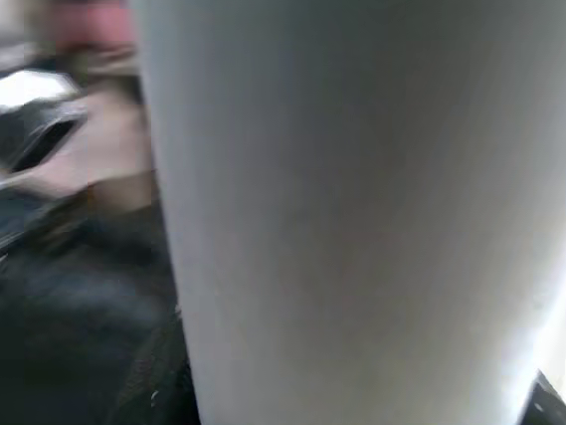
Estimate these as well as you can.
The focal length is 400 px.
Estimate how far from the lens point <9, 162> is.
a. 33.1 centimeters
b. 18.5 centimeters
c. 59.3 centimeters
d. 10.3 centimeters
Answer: b.
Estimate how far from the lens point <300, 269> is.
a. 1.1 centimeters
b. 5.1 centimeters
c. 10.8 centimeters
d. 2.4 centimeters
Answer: b.
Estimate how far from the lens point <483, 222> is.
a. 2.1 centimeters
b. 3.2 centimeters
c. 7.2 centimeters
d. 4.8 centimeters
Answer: d.
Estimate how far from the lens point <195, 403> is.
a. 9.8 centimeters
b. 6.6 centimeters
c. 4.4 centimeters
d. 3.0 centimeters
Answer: b.
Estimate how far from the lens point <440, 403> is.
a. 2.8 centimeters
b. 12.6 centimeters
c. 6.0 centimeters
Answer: c.
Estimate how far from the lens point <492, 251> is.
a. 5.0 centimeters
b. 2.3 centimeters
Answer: a.
